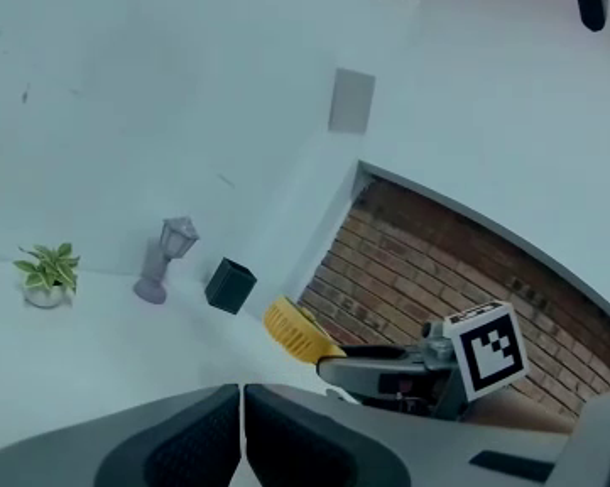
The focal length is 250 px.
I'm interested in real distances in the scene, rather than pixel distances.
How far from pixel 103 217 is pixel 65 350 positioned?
0.26m

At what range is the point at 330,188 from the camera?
934 mm

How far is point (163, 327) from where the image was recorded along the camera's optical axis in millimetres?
398

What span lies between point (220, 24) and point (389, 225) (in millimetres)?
888

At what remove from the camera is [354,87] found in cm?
84.0

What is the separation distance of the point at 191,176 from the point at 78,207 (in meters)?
0.25

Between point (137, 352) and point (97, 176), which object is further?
point (97, 176)

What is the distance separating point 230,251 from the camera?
78.4 cm

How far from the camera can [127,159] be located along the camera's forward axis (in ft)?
1.21

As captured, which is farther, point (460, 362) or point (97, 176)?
point (97, 176)

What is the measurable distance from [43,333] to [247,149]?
1.966 ft

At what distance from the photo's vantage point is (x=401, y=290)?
0.99 metres

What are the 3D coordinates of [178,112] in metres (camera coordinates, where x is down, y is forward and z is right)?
(-0.258, 0.419, -0.229)

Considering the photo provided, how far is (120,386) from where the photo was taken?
22.4cm

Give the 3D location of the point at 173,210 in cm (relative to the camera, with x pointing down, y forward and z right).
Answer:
(-7.8, 51.5, -29.0)

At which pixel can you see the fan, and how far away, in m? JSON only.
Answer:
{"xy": [296, 328], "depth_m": 0.260}

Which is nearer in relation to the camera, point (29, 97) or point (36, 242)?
point (29, 97)

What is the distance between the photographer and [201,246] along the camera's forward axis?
0.66m
